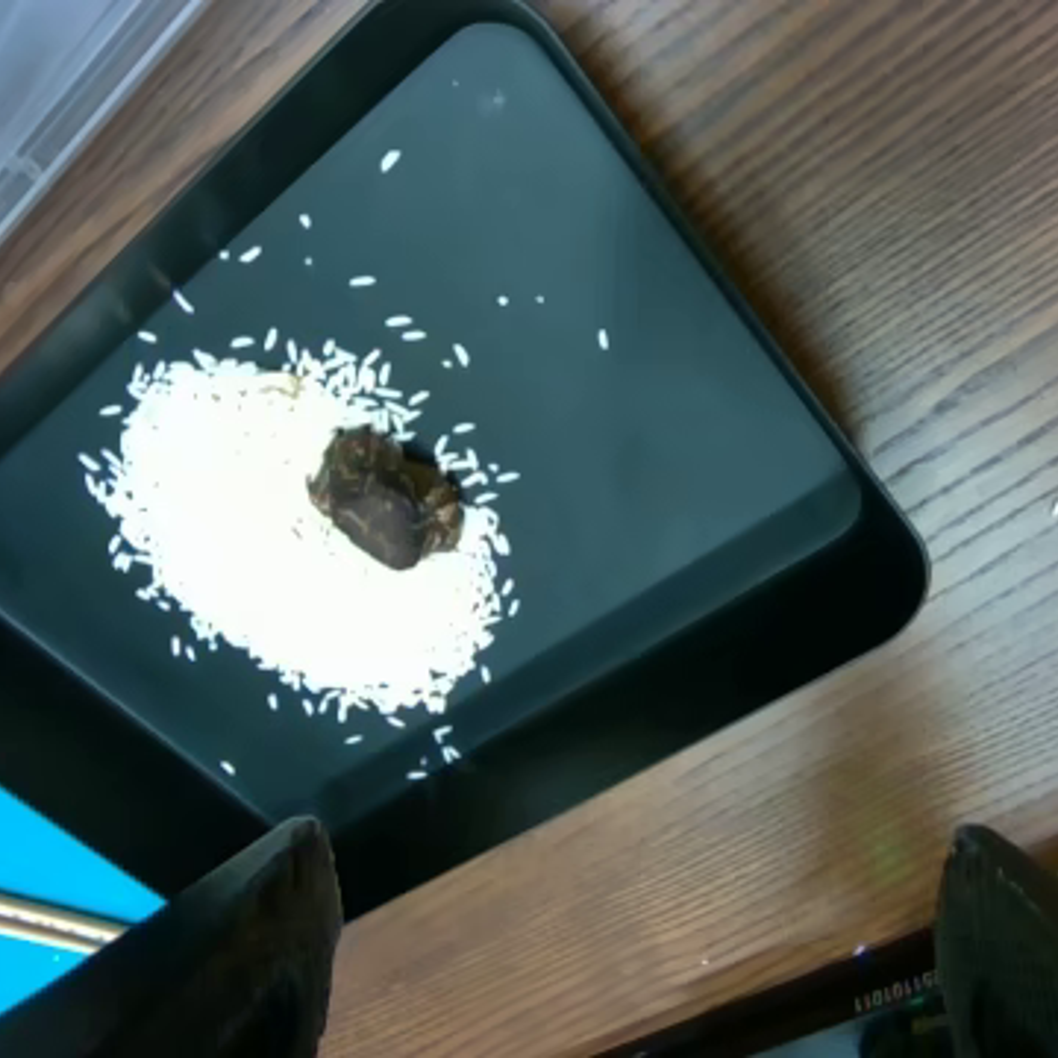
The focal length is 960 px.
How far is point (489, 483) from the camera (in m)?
0.27
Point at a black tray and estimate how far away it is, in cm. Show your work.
Location: (715, 562)
Opposite edges: (120, 256), (531, 825)
Span in the image = √((531 - 120)² + (825 - 256)²) = 702 px
Real span ≈ 20.2 cm
Depth = focal length · real span / span in the image = 960 · 20.2 / 702 = 27.6 cm
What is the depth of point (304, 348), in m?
0.26
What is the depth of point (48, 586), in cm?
30.2
